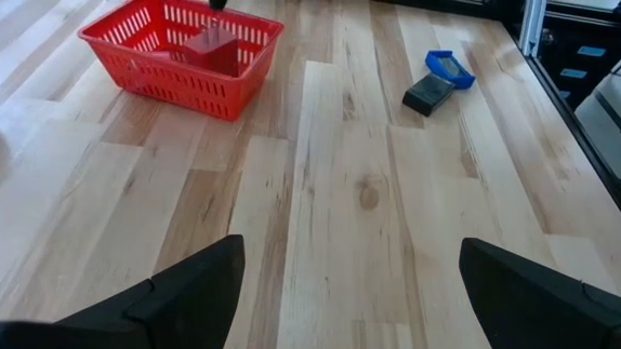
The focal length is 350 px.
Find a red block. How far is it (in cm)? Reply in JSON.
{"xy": [211, 47], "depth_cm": 31.1}
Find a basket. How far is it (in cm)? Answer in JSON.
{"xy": [146, 27], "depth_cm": 36.5}
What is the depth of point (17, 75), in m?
0.337
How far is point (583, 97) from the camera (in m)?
0.664
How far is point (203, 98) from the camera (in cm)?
31.8
